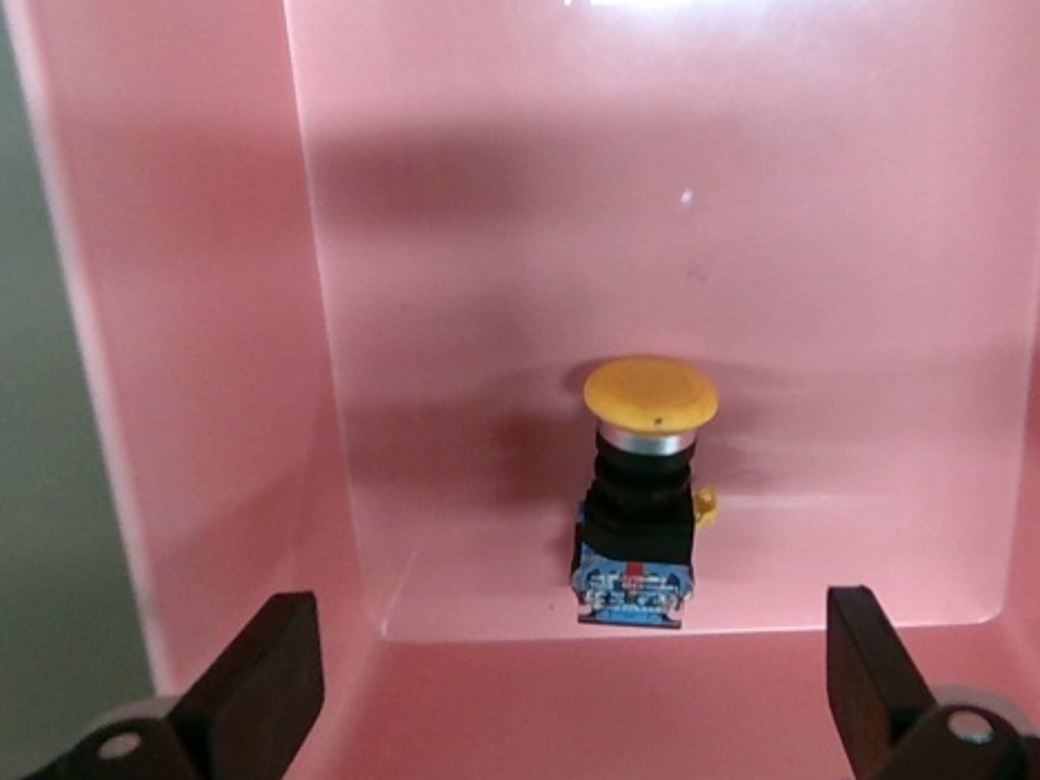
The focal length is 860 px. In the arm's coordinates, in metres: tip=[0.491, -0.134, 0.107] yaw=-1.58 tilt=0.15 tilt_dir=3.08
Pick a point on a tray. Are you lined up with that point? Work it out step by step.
Tray: pixel (183, 203)
Going straight down, the gripper lands at: (592, 422)
Error right in the picture ~ -0.089 m
Error up in the picture ~ 0.071 m
Picture right, in the arm's axes = (cos(yaw), sin(yaw)) = (cos(-1.58), sin(-1.58)) = (-0.009, -1.000)
Picture up, in the arm's axes = (-sin(yaw), cos(yaw)) = (1.000, -0.009)
Move = error right * picture right + error up * picture up = -0.089 * (-0.009, -1.000) + 0.071 * (1.000, -0.009) = (0.072, 0.088) m
Target = tip + move = (0.491, -0.134) + (0.072, 0.088) = (0.563, -0.046) m
Distance to move = sqrt(0.072**2 + 0.088**2) = 0.114 m
Lined up (within 0.02 m)? 0.114 >= 0.02, so no
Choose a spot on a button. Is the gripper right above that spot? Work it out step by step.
Button: pixel (643, 503)
Going straight down, the gripper lands at: (592, 422)
Error right in the picture ~ 0.014 m
Error up in the picture ~ -0.024 m
Picture right, in the arm's axes = (cos(yaw), sin(yaw)) = (cos(-1.58), sin(-1.58)) = (-0.009, -1.000)
Picture up, in the arm's axes = (-sin(yaw), cos(yaw)) = (1.000, -0.009)
Move = error right * picture right + error up * picture up = 0.014 * (-0.009, -1.000) + (-0.024) * (1.000, -0.009) = (-0.024, -0.014) m
Target = tip + move = (0.491, -0.134) + (-0.024, -0.014) = (0.467, -0.148) m
Distance to move = sqrt((-0.024)**2 + (-0.014)**2) = 0.028 m
Lined up (within 0.02 m)? 0.028 >= 0.02, so no
